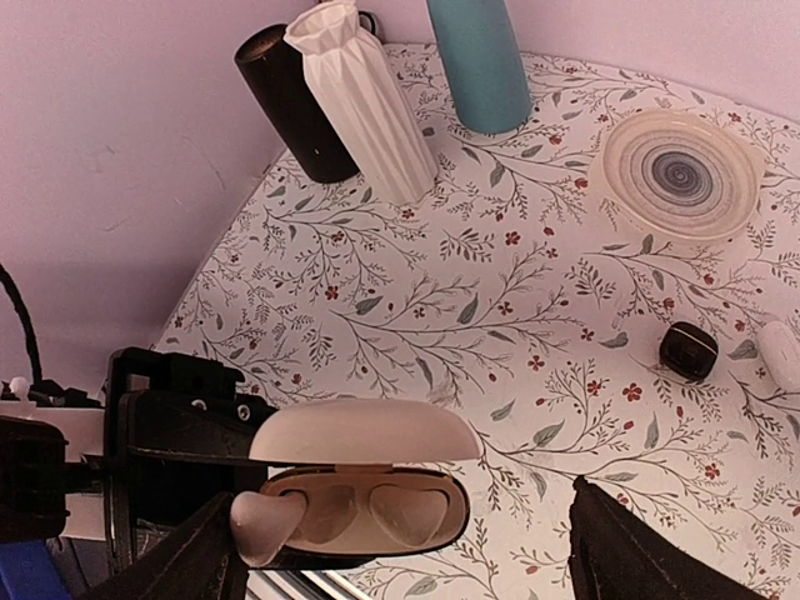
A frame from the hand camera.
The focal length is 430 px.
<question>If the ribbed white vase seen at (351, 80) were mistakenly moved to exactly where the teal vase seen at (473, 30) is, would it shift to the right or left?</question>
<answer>Right</answer>
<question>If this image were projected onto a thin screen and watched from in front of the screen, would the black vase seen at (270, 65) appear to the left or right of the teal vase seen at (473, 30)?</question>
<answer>Left</answer>
